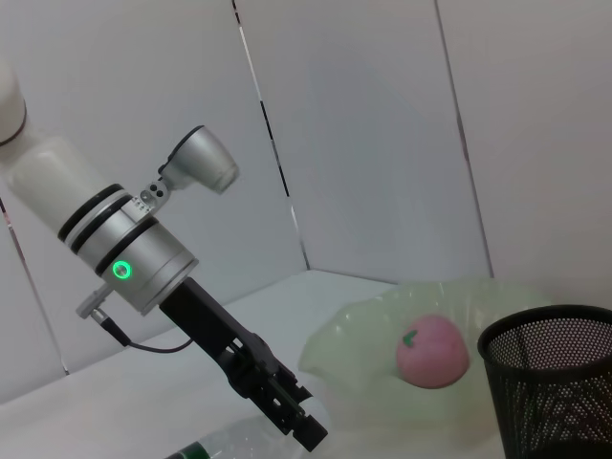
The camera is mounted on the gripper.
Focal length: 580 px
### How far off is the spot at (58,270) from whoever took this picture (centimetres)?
78.5 centimetres.

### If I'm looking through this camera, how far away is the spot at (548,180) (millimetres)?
The depth is 537 millimetres.

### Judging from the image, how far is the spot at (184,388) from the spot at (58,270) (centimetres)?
Close to 27.1 centimetres.

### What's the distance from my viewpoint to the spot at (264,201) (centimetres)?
It's about 91.9 centimetres away.

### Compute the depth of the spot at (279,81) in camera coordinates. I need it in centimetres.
Roughly 84.0 centimetres.

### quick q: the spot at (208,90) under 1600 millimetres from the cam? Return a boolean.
True

